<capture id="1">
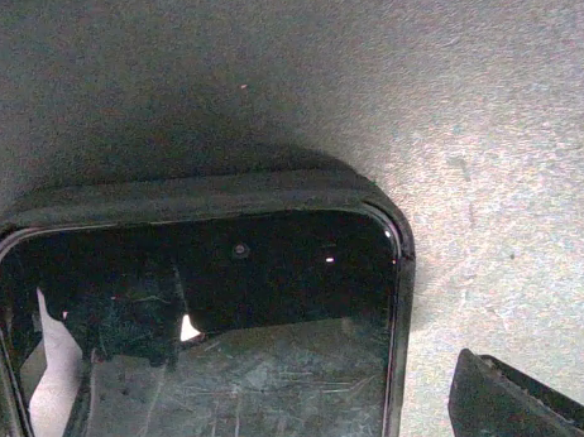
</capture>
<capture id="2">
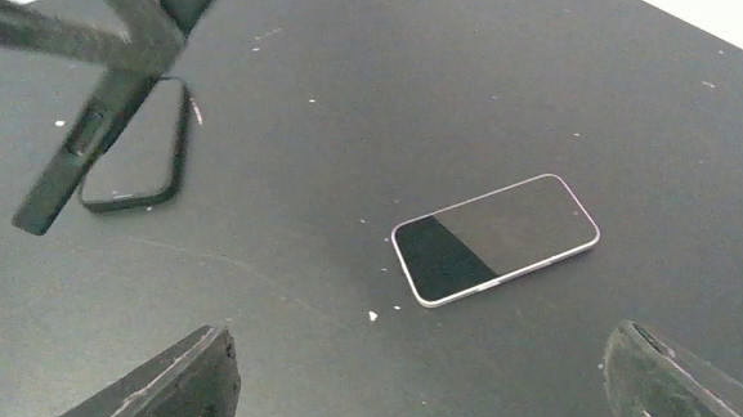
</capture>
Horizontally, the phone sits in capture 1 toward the left.
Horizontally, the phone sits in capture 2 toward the right.
